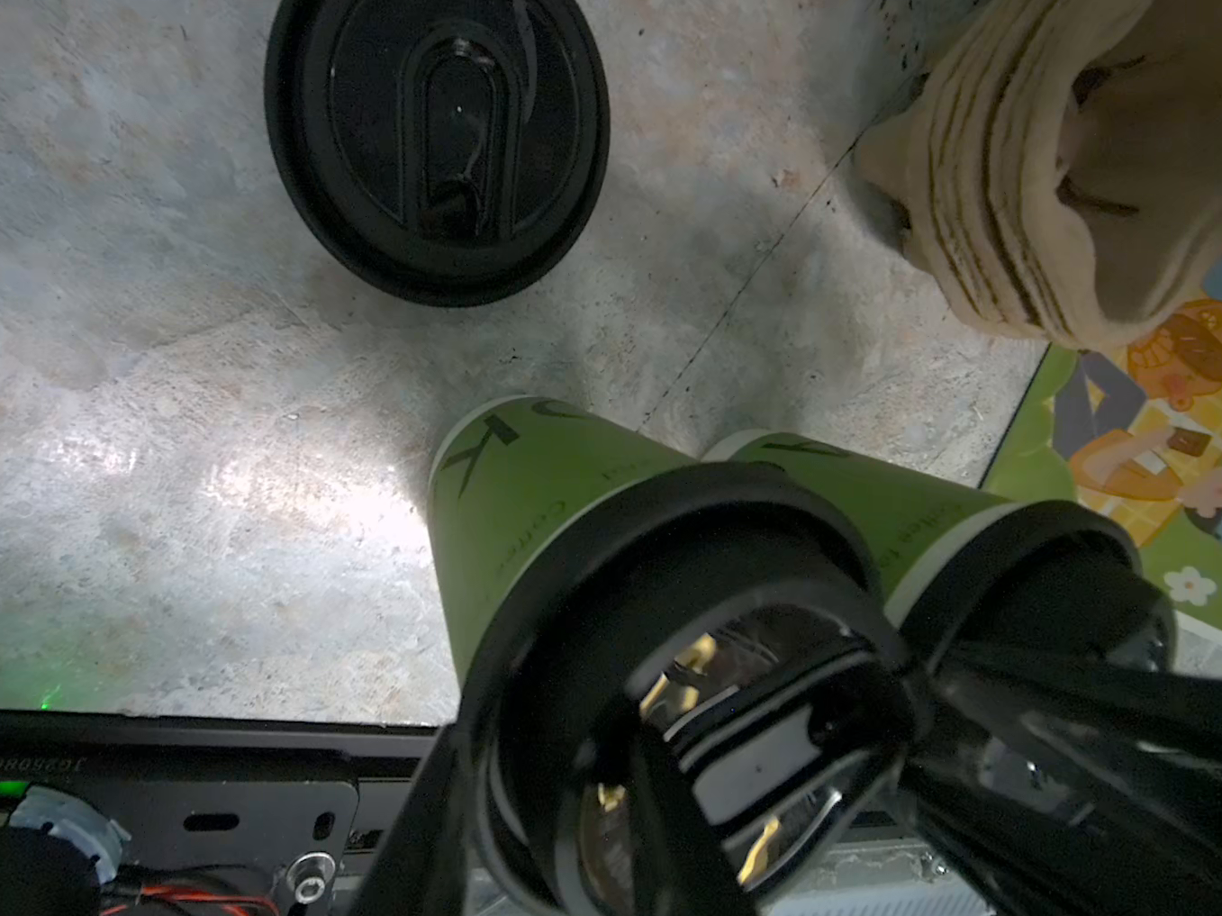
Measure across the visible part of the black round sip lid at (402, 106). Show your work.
Physical size: about 8.3 cm
Edge pixels: (267, 106), (607, 106)
Size in the image = 607 - 267 = 340 px
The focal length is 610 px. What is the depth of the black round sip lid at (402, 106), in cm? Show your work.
Distance from the camera = focal length * physical size / size in the image = 610 * 8.3 / 340 = 14.9 cm
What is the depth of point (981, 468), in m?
0.300
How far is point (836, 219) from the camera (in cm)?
23.0
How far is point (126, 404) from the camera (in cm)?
16.2
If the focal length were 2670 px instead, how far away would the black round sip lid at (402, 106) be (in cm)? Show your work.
Distance from the camera = focal length * physical size / size in the image = 2670 * 8.3 / 340 = 65.2 cm
